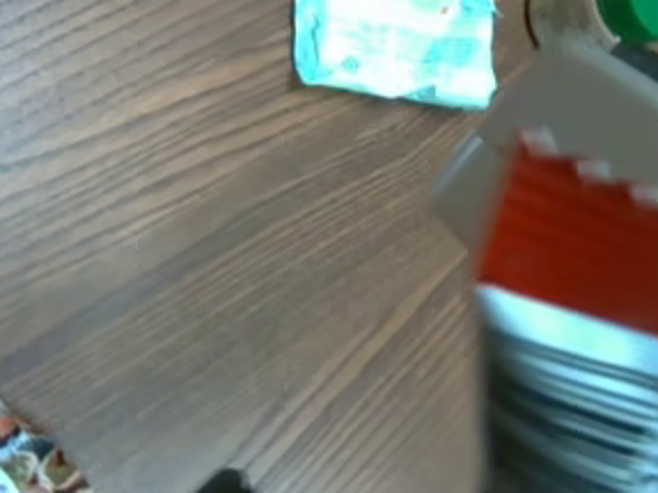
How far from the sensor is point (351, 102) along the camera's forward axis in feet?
1.38

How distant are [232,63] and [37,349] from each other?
16.3 cm

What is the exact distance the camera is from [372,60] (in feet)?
1.33

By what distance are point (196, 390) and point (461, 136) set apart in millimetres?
219

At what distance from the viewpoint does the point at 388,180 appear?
0.43 meters

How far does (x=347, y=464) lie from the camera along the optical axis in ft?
1.36

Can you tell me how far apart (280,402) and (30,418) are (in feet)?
0.38

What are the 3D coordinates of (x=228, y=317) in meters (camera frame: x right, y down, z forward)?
(-0.049, 0.035, 0.382)

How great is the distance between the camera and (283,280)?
39.7cm

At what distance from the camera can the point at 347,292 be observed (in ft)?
1.36

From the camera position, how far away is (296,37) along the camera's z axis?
40.0cm

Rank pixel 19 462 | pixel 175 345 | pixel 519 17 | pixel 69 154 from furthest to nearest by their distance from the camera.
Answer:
pixel 519 17
pixel 175 345
pixel 69 154
pixel 19 462

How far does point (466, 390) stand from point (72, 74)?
281mm

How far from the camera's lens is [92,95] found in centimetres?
35.2

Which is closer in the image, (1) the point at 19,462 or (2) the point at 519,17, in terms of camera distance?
(1) the point at 19,462

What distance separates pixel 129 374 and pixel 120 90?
131 mm

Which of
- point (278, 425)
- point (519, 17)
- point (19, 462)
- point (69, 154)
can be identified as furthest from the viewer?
point (519, 17)

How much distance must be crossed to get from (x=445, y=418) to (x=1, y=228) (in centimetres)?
26.3

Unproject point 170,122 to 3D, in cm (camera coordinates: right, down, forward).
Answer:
(-7.4, -5.9, 36.9)

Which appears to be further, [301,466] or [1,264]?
[301,466]

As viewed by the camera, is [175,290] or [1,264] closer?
[1,264]

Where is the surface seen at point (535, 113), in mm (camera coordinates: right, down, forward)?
(20, -13, 71)

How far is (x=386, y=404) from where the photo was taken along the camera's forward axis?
42.8 cm
